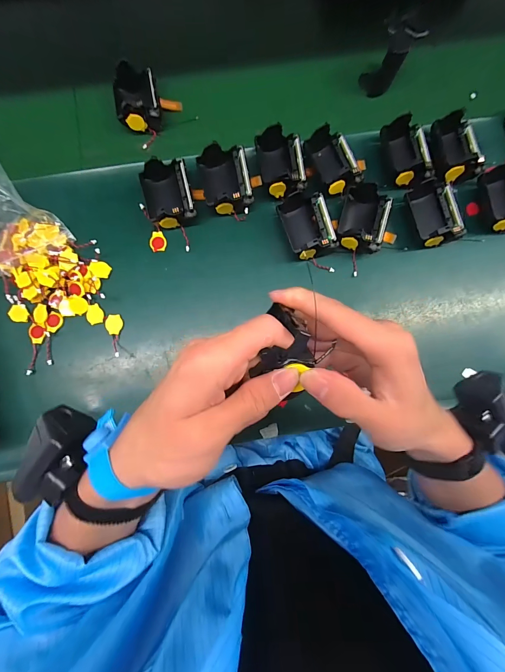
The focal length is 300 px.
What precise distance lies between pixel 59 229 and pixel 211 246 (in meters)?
0.178

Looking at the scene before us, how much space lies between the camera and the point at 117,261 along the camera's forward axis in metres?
0.371

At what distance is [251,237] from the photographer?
37.3 cm

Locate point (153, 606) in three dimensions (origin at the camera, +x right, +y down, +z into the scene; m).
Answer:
(-0.075, 0.205, 0.230)

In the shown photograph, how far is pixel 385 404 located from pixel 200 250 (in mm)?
279

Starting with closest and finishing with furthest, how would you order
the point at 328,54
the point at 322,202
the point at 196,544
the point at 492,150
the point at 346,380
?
the point at 346,380 → the point at 196,544 → the point at 322,202 → the point at 492,150 → the point at 328,54

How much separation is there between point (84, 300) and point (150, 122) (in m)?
0.240

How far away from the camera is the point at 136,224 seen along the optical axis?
1.226ft

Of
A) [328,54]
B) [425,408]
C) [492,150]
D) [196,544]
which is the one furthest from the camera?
[328,54]

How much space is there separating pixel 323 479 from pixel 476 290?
0.298m

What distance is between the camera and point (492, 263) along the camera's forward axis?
379mm

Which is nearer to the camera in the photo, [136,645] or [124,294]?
[136,645]

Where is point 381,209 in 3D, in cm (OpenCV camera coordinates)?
(15.6, -15.4, 36.7)

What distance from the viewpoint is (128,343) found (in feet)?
1.196

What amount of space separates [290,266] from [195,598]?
0.328 meters

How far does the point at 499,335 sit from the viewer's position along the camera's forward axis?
14.78 inches

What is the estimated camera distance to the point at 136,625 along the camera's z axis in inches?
8.25

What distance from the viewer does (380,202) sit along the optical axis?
37.1 centimetres

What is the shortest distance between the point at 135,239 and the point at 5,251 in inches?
5.85

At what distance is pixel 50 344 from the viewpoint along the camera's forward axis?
363 mm

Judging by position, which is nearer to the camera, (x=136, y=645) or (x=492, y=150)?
(x=136, y=645)

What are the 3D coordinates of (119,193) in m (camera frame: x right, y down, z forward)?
(-0.165, -0.177, 0.378)

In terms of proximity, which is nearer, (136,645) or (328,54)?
(136,645)
